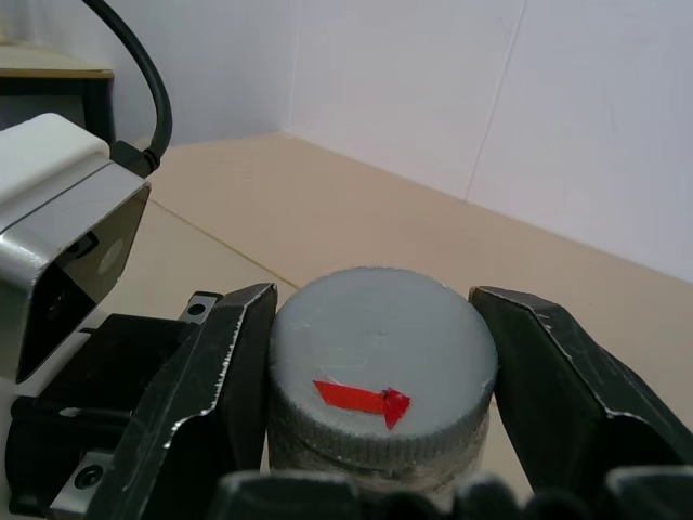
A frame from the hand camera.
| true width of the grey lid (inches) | 1.7 |
